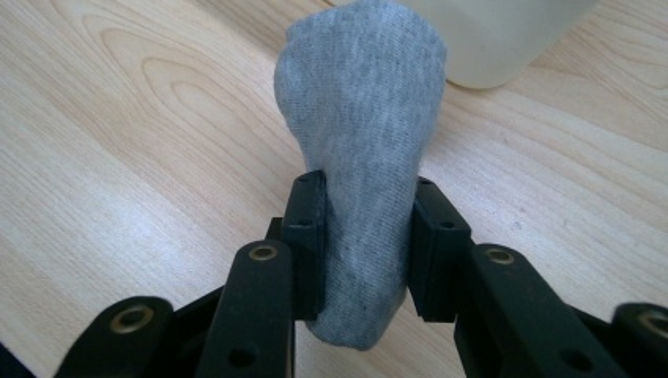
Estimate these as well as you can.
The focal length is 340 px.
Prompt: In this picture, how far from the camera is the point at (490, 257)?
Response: 7.1 centimetres

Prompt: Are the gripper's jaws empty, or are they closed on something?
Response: Closed on something

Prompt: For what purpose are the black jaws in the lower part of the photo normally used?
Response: Gripping and holding objects

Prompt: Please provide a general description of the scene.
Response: A black two-jawed gripper holds a grey, knitted fabric bundle that resembles a rolled sock. Beneath it is a surface with a light wood grain, and part of a pale, smooth object is visible at the top edge of the photo.

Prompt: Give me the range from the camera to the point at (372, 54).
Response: 8.0 centimetres

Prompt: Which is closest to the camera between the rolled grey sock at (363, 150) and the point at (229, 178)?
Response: the rolled grey sock at (363, 150)

